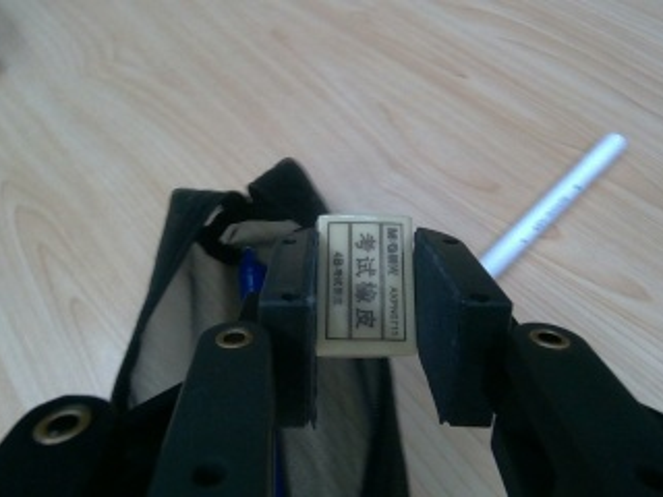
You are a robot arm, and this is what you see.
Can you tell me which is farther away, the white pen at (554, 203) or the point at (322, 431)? The white pen at (554, 203) sits farther back.
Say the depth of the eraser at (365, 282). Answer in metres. Approximately 0.11 metres.
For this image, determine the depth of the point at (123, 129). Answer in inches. About 12 inches.
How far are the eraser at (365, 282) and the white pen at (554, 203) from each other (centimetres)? Best guess: 18 centimetres.
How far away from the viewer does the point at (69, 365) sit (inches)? Roughly 9 inches from the viewpoint.
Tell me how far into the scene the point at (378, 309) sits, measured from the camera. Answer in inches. Close to 4 inches.
